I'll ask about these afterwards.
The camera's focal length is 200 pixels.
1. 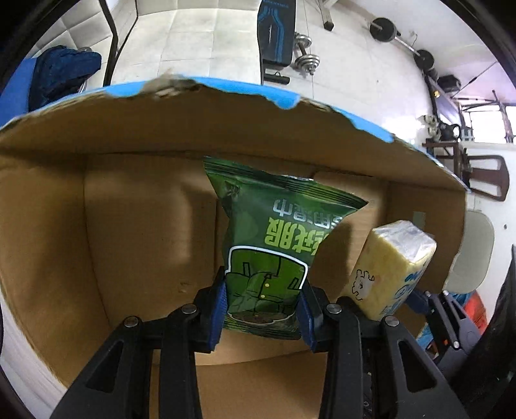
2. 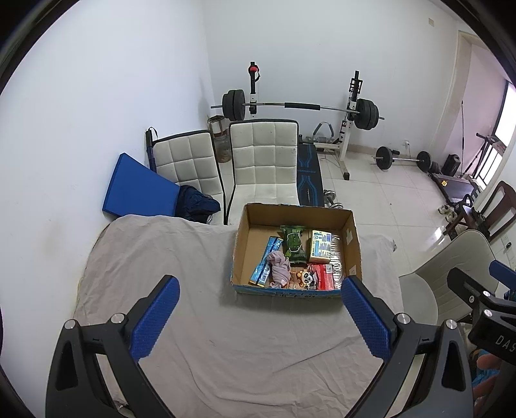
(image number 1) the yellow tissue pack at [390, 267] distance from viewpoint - 9.4 cm.
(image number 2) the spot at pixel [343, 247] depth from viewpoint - 57.7 cm.
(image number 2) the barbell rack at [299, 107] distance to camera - 164.8 cm.
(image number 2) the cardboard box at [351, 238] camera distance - 52.5 cm.
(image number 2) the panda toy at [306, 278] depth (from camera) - 49.7 cm.
